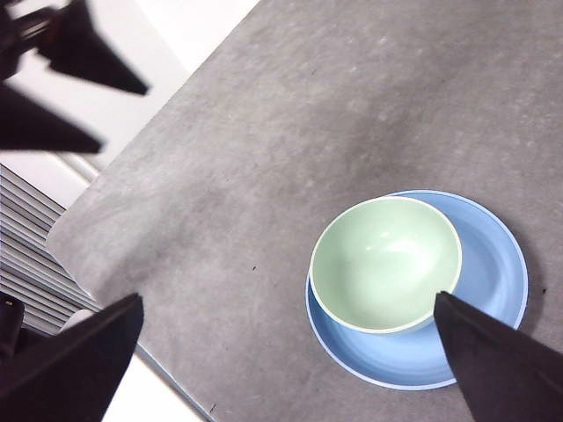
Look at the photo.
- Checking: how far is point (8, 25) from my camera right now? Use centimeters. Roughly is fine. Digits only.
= 23
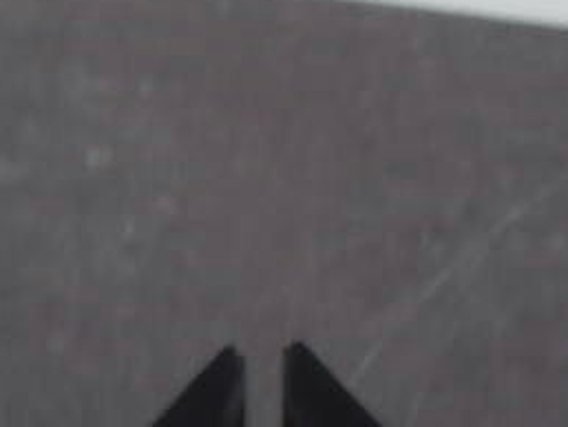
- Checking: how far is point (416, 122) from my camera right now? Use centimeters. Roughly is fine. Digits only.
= 58
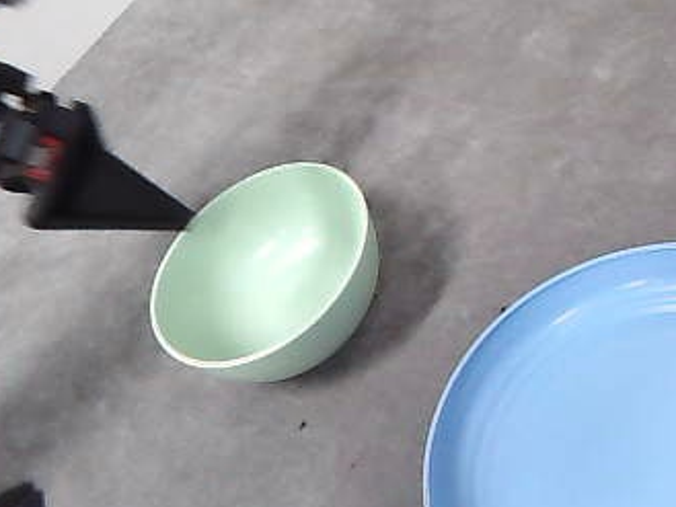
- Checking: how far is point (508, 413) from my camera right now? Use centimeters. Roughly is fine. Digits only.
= 42
